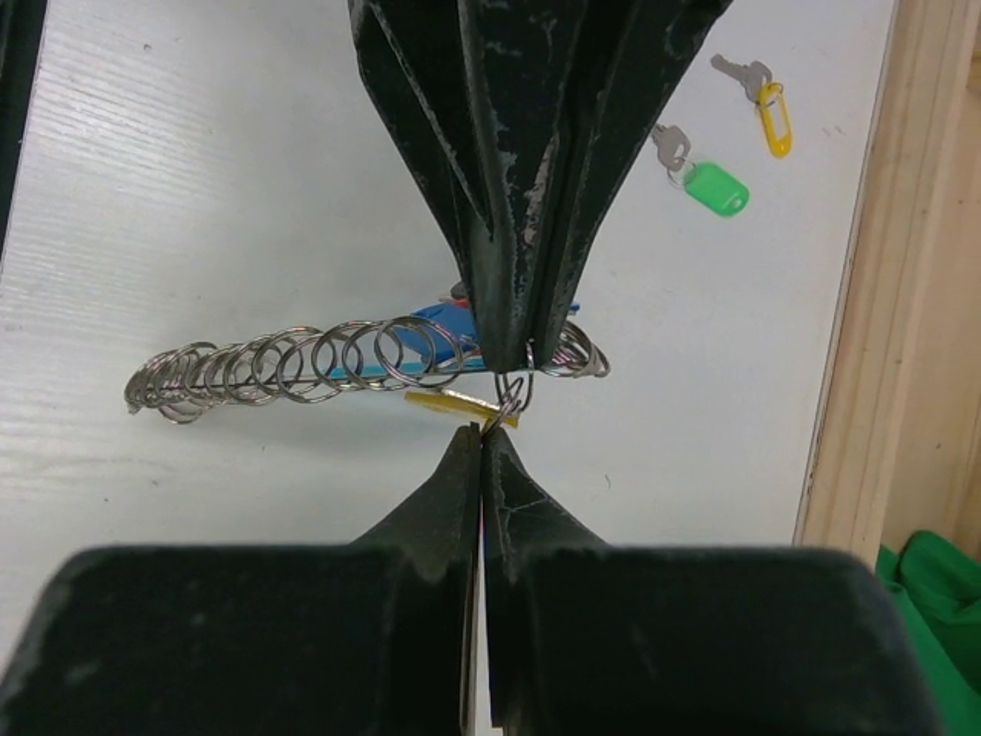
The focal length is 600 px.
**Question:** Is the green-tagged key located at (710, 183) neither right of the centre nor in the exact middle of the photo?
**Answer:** no

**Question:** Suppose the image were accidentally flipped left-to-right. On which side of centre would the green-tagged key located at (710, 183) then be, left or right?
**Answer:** left

